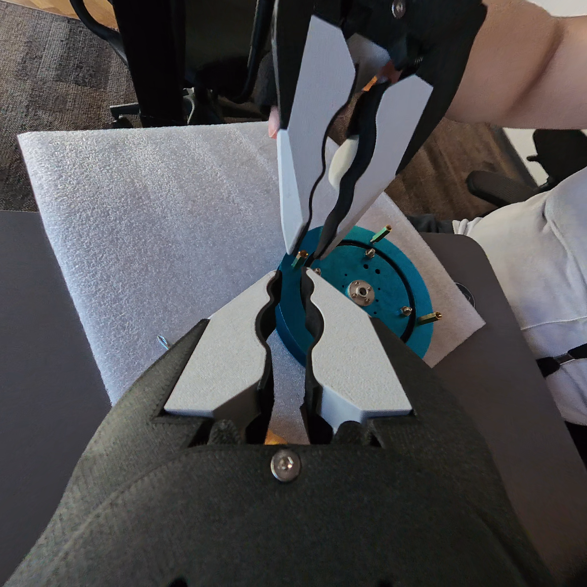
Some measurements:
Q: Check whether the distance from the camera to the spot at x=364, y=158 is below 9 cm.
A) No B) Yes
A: A
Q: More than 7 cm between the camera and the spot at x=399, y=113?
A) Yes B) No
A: A
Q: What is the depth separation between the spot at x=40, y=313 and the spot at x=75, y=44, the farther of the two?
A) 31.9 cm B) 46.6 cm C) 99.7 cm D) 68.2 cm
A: C
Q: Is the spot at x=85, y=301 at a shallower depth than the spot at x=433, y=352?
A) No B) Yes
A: B
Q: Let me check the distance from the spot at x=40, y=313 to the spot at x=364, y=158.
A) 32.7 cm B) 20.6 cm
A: B
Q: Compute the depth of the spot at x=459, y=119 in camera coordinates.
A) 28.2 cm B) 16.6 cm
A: A
